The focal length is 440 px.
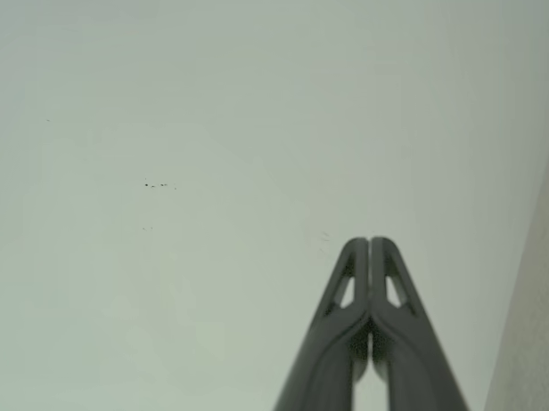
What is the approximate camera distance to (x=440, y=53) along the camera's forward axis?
1.656 ft

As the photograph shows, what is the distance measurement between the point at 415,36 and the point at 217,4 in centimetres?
23.7

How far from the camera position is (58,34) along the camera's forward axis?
1.981ft

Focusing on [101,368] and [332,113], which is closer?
[332,113]

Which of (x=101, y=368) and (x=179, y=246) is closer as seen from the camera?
(x=179, y=246)

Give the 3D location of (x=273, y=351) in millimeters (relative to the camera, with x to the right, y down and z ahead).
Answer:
(-3, 264, 789)

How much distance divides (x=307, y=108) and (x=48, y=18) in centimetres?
33.2

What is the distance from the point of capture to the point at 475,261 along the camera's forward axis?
64.4 cm

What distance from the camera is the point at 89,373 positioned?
0.906 meters

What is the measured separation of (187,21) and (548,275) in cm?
49.2

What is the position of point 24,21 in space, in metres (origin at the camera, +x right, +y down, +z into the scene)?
(-0.304, -0.227, 0.604)

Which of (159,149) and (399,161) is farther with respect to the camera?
(159,149)

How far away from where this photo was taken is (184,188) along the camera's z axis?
680 millimetres

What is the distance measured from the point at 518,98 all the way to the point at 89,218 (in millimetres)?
647

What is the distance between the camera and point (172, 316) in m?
0.790

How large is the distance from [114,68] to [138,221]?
0.229 metres

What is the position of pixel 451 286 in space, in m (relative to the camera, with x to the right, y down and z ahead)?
(0.290, 0.134, 0.674)

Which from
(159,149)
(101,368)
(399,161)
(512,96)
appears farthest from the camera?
(101,368)

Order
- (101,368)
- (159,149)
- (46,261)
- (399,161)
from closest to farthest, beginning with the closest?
(399,161), (159,149), (46,261), (101,368)

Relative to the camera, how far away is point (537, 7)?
45.2 centimetres

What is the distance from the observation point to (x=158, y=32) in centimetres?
57.6

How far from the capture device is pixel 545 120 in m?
0.510

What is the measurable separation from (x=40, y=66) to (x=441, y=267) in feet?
2.069
